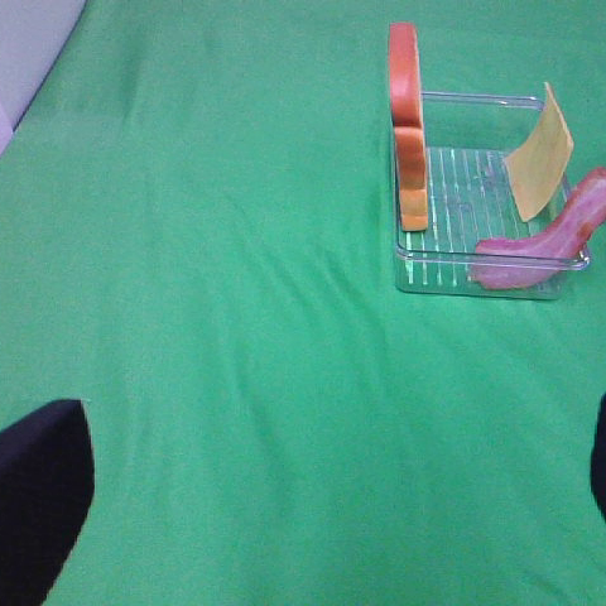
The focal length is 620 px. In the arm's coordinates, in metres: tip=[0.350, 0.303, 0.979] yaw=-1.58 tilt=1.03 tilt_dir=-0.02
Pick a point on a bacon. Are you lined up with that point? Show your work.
Bacon: pixel (595, 198)
Going straight down, the gripper lands: below the image
Error right in the image ~ 0.183 m
Error up in the image ~ 0.259 m
Image right, in the arm's axes = (cos(yaw), sin(yaw)) = (cos(-1.58), sin(-1.58)) = (-0.009, -1.000)
Image up, in the arm's axes = (-sin(yaw), cos(yaw)) = (1.000, -0.009)
Move = error right * image right + error up * image up = 0.183 * (-0.009, -1.000) + 0.259 * (1.000, -0.009) = (0.257, -0.185) m
New position = tip + move = (0.350, 0.303) + (0.257, -0.185) = (0.607, 0.118) m
Distance to move = sqrt(0.257**2 + (-0.185)**2) = 0.317 m
Lined up (within 0.02 m)? 0.317 >= 0.02, so no
